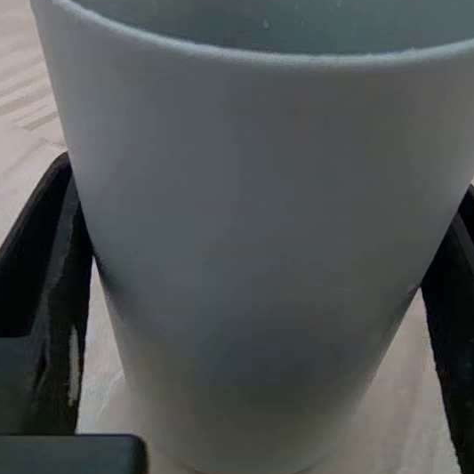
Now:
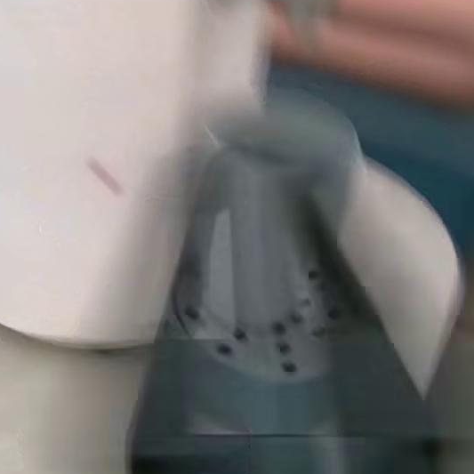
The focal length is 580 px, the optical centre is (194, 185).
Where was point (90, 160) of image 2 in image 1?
out of view
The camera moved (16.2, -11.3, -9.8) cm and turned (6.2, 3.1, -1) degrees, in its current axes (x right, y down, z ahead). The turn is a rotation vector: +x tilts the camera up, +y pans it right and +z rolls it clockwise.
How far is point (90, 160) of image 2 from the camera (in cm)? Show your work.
In image 1: out of view, so can't triangulate
Estimated depth ~ 29.0 cm
